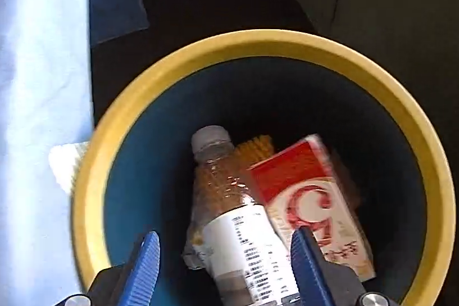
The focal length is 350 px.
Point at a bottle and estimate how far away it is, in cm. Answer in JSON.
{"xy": [234, 238], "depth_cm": 22.4}
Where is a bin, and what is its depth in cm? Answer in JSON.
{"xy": [284, 83], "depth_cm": 23.5}
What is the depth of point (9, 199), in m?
0.17
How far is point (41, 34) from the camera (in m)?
0.22
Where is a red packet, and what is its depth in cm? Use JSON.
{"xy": [296, 182], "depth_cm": 23.1}
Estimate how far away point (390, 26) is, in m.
0.52
